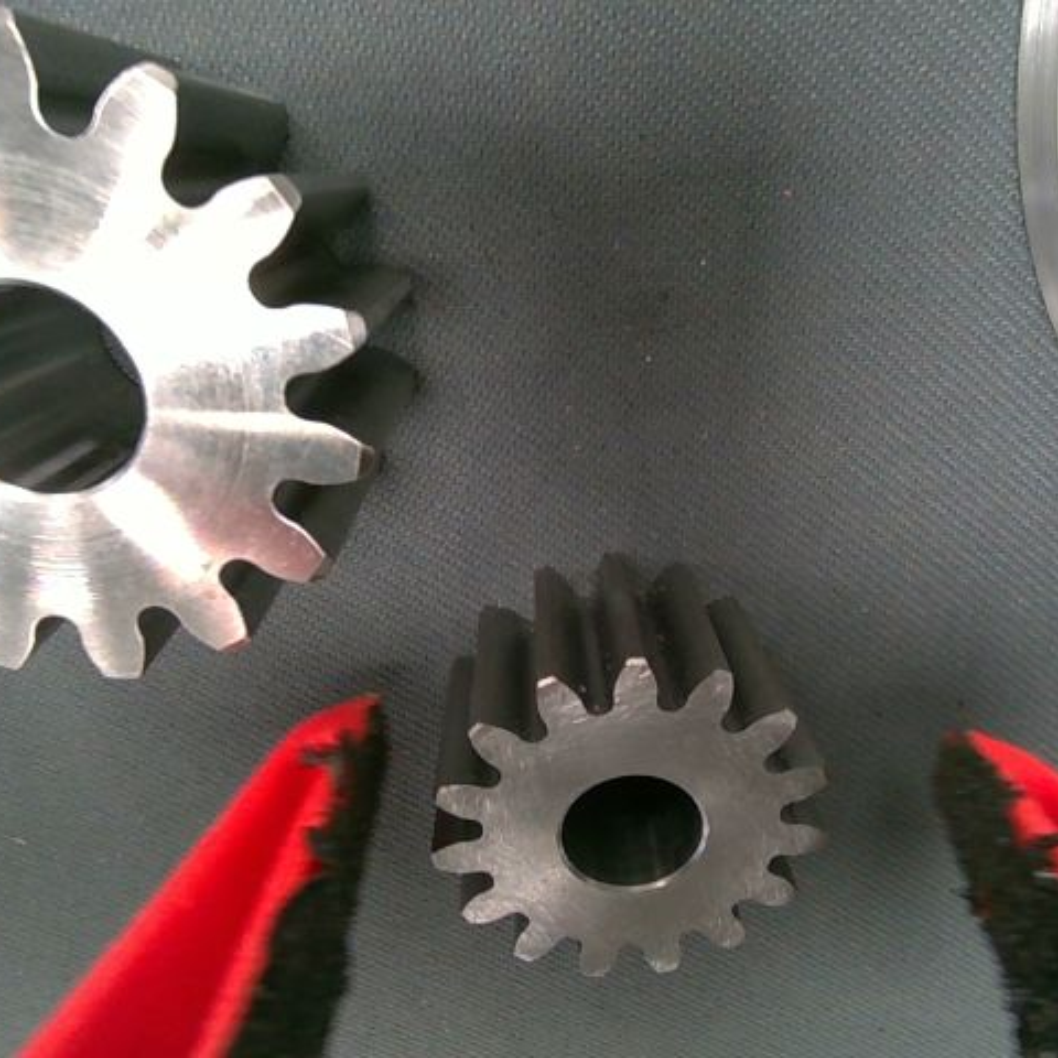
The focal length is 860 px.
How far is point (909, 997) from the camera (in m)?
0.14
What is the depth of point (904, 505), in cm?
10.6
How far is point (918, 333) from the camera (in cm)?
9.7
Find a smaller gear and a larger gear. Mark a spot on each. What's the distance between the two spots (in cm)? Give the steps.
Smaller gear: pixel (620, 732), depth: about 8.5 cm
Larger gear: pixel (91, 494), depth: about 6.8 cm
Difference across the image: about 4.8 cm
Depth difference = 8.5 - 6.8 = 1.7 cm
Distance = sqrt(difference across the image^2 + depth difference^2) = sqrt(4.8^2 + 1.7^2) = 5.1 cm
